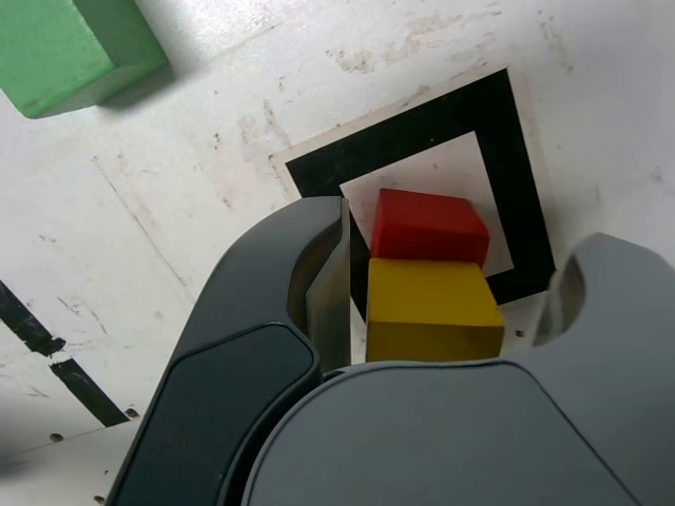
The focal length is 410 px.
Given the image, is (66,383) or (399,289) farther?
(66,383)

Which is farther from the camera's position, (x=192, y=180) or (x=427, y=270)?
(x=192, y=180)

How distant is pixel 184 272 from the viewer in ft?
0.694

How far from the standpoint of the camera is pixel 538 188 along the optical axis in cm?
18.0

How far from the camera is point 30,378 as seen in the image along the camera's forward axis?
0.833ft

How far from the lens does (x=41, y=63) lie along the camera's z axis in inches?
5.24

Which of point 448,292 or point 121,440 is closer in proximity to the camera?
point 448,292

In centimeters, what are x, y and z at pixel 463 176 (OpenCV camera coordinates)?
(5.7, -3.4, 18.0)

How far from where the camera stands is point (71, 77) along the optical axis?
0.441ft

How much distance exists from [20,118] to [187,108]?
0.250 ft

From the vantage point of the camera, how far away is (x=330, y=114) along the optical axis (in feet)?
0.561

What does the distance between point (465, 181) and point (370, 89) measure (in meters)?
0.057

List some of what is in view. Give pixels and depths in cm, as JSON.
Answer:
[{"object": "red cube", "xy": [427, 224], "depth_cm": 15.4}, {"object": "green cube", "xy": [69, 49], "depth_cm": 13.1}, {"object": "yellow cube", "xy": [432, 306], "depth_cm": 12.9}]

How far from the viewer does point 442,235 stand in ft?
0.500

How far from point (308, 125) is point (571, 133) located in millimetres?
109

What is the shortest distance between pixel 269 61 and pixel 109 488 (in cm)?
31.7

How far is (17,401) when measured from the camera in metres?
0.264

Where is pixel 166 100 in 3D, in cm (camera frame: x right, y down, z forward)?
(-7.1, -6.4, 17.2)
